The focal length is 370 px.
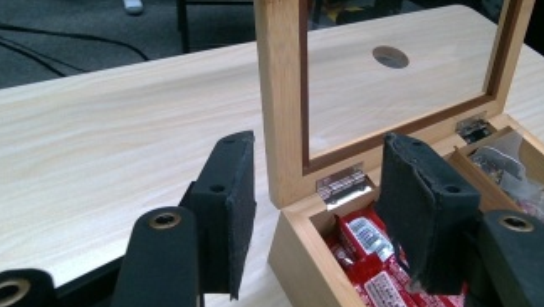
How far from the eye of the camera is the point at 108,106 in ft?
1.172

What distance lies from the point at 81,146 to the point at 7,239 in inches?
3.57

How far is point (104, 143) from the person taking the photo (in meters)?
0.328

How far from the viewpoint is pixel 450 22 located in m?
0.240

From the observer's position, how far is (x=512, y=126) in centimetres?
29.7

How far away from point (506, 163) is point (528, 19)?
0.113 meters

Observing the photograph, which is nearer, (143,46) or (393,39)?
(393,39)

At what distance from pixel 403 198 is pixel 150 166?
267 mm

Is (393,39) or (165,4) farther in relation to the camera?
(165,4)

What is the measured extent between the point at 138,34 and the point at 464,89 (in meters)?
1.445

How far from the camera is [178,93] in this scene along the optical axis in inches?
15.02

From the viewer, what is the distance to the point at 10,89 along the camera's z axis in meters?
0.356

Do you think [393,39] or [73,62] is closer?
[393,39]

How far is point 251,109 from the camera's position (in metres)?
0.379

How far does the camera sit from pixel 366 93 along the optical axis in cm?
22.7

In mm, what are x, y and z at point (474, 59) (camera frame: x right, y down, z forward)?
(155, -72, 269)

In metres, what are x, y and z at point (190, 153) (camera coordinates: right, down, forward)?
(-0.073, 0.000, 0.332)

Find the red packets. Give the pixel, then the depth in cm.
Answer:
(387, 291), 19.2 cm
